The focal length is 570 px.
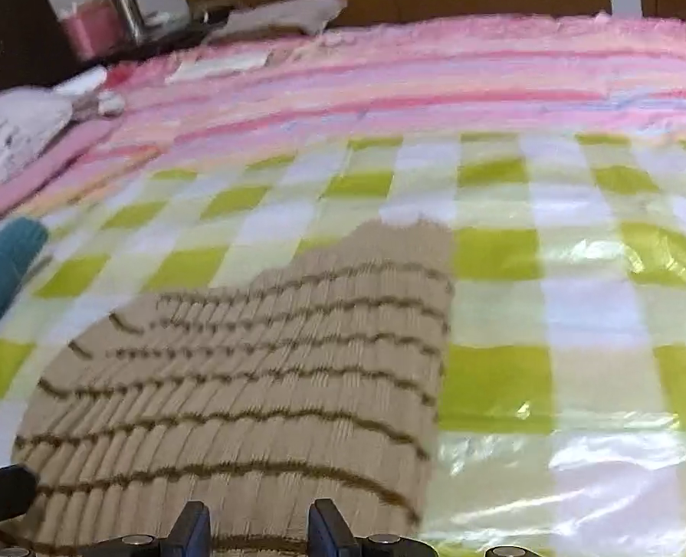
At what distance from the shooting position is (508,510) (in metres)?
0.213

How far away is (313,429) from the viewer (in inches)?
7.91

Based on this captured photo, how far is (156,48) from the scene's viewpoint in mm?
1412

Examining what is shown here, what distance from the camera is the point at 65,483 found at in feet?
0.643

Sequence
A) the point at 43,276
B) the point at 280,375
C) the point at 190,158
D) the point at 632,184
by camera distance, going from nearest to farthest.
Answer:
the point at 280,375, the point at 632,184, the point at 43,276, the point at 190,158

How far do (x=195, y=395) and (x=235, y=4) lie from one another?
179.6cm

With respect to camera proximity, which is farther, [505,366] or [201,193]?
[201,193]

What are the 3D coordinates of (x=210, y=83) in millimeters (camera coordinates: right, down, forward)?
(-237, -376, 1024)

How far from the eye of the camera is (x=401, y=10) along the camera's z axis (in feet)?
6.772

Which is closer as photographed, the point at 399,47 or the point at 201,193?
the point at 201,193

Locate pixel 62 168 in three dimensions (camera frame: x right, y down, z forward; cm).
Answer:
(-42.4, -18.6, 80.3)

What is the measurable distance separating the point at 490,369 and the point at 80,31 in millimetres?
1545

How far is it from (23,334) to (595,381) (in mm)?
386

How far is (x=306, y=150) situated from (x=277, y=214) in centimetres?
15.3

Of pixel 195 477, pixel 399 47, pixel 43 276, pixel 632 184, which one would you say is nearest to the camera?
pixel 195 477

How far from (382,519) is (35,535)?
0.132 metres

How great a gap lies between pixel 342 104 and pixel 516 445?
56.3cm

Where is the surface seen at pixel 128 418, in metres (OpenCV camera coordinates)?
(-0.089, 0.057, 0.221)

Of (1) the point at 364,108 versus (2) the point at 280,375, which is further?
(1) the point at 364,108

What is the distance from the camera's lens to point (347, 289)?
28.2cm

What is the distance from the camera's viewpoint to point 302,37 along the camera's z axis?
130.3cm

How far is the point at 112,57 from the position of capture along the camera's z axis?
141.1 centimetres

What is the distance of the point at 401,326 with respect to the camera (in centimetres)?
25.5
